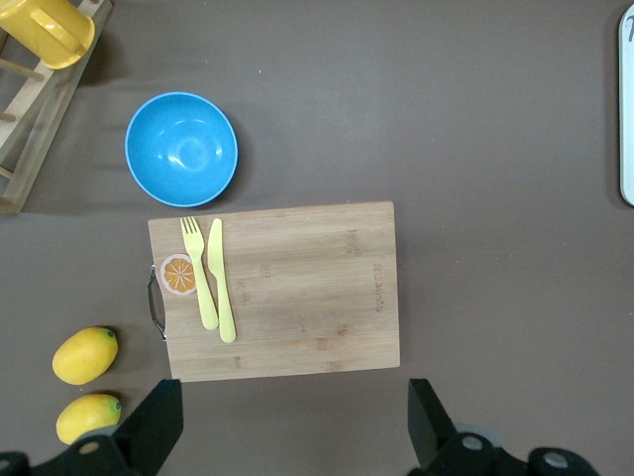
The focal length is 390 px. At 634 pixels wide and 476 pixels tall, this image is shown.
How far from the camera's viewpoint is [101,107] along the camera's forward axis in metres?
0.501

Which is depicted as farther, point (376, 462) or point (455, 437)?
point (376, 462)

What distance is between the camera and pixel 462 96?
504 millimetres

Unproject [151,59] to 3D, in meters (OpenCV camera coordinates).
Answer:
(-0.218, -0.237, 0.492)

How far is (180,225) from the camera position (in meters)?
0.513

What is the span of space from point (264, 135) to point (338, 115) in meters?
0.102

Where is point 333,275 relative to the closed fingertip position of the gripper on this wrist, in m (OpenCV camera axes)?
(0.028, -0.017, 0.362)

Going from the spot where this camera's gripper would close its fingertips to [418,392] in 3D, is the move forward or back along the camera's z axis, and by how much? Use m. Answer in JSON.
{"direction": "back", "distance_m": 0.028}

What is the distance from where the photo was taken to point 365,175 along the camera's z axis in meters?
0.519

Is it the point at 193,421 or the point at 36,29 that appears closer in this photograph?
the point at 36,29

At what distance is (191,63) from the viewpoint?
0.493m

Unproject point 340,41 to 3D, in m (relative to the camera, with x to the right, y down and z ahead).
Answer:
(0.026, -0.259, 0.491)

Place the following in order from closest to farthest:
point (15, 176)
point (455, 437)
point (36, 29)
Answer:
point (455, 437) → point (36, 29) → point (15, 176)

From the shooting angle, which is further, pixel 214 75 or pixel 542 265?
pixel 542 265

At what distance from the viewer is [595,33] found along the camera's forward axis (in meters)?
0.493

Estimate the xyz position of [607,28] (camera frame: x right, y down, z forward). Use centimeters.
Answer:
(37.1, -27.6, 49.3)

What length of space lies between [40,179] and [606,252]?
2.601 feet

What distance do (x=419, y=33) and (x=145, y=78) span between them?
1.182 feet

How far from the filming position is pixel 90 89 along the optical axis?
497mm

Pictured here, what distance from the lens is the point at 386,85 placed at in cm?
50.1

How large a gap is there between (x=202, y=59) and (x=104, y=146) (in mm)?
174

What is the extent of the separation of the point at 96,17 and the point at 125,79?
72 millimetres

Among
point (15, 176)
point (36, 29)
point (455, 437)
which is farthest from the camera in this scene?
point (15, 176)

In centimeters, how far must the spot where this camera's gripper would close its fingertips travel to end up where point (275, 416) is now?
46.1

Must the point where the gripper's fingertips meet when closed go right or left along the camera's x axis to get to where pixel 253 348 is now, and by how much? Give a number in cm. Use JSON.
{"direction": "left", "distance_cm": 8.5}

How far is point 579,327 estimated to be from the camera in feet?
1.830

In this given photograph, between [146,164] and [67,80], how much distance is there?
0.479ft
